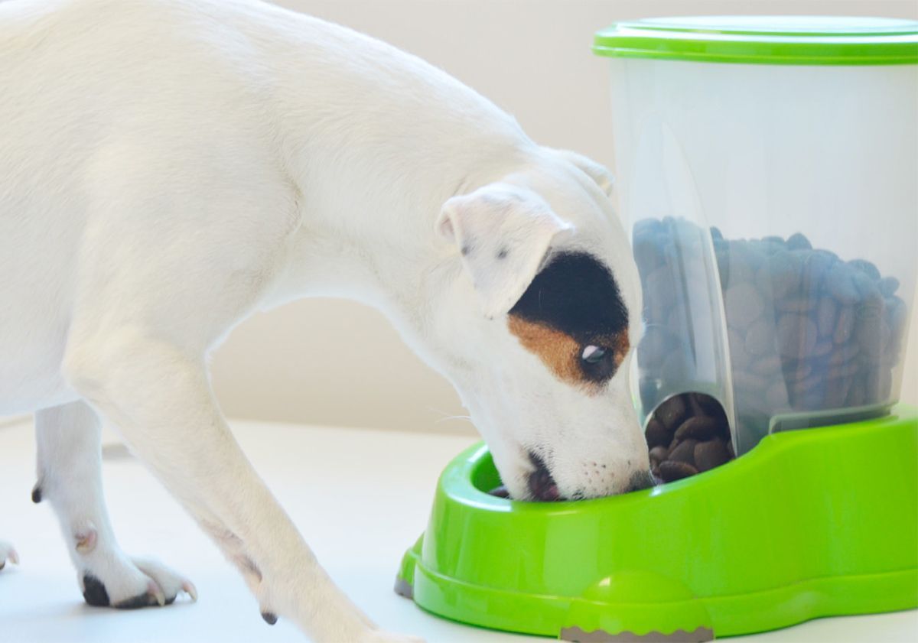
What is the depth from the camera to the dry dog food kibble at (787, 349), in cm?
134.6
